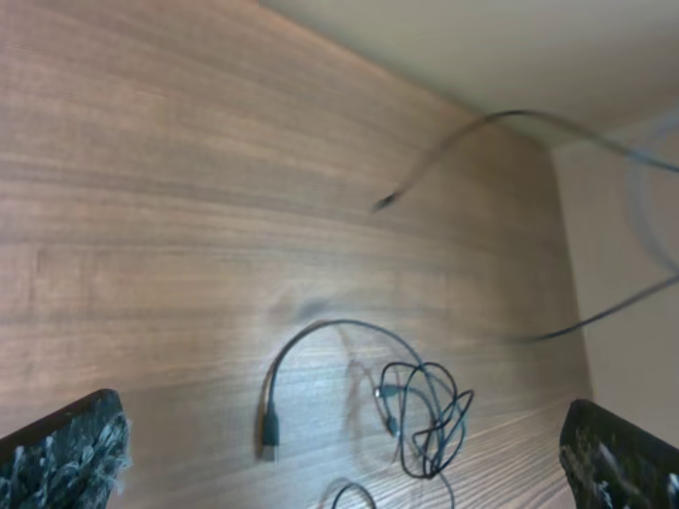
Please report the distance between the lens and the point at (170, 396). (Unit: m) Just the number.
0.36

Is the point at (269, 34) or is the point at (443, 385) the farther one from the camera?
point at (443, 385)

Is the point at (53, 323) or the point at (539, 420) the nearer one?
point at (53, 323)

